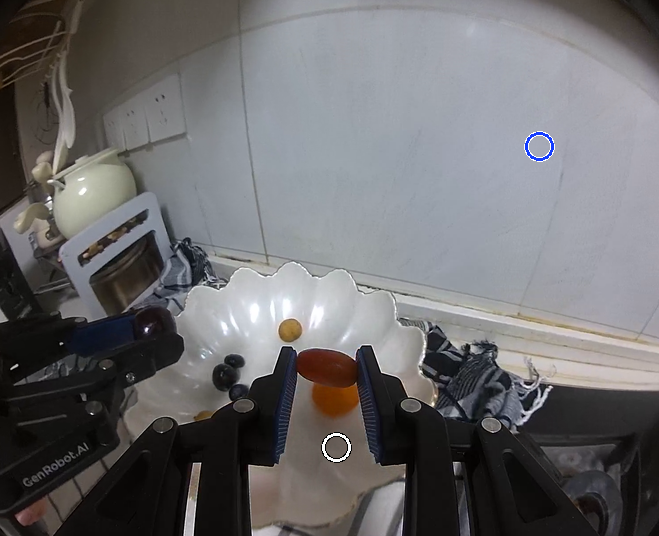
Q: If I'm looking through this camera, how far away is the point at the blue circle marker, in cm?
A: 17.6
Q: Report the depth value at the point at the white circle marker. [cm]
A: 20.5
